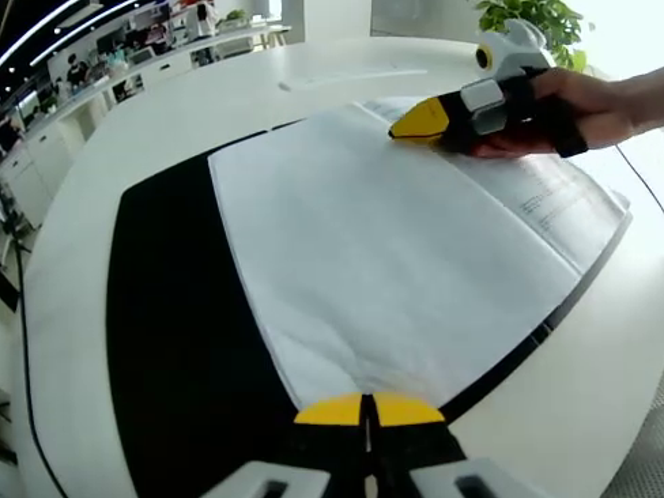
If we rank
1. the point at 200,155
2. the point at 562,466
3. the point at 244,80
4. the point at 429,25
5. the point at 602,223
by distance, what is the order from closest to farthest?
the point at 562,466 < the point at 602,223 < the point at 200,155 < the point at 244,80 < the point at 429,25

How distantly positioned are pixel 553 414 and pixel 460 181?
0.179 meters

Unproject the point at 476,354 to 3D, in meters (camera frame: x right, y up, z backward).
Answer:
(0.071, -0.053, -0.123)

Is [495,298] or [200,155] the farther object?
[200,155]

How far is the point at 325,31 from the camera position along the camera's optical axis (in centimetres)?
219.4

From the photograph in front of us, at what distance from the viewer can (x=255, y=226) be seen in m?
0.195

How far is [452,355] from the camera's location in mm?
124

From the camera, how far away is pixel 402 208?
19.3 cm

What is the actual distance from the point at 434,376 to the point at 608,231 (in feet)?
0.711

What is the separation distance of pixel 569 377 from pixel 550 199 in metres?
0.154

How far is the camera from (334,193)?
210 mm

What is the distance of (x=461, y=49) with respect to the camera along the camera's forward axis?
0.810m

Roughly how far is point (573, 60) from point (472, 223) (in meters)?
0.879

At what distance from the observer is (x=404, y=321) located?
13.9 cm

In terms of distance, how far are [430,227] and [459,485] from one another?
15.4 cm

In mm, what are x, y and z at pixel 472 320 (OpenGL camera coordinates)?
(74, -38, -135)

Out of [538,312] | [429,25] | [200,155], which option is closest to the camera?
[538,312]

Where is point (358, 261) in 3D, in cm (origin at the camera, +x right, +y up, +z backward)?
(1.5, -0.8, -16.7)

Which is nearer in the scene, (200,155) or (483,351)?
(483,351)

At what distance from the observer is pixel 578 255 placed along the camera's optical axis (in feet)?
0.499

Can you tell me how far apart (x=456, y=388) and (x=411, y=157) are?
0.187 metres

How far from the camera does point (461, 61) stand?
607 millimetres

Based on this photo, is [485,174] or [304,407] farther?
[485,174]
